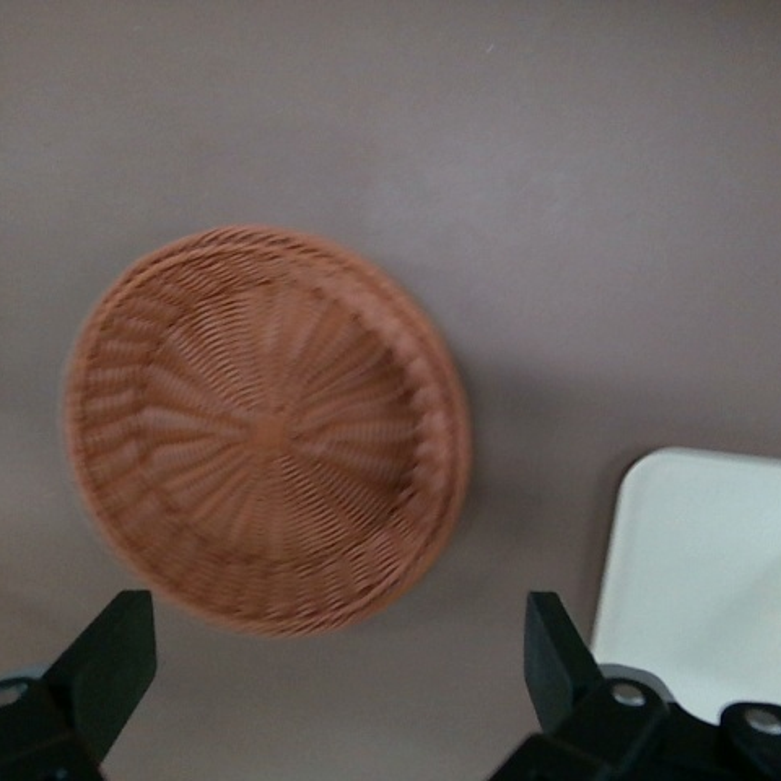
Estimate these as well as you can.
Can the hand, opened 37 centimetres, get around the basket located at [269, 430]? Yes.
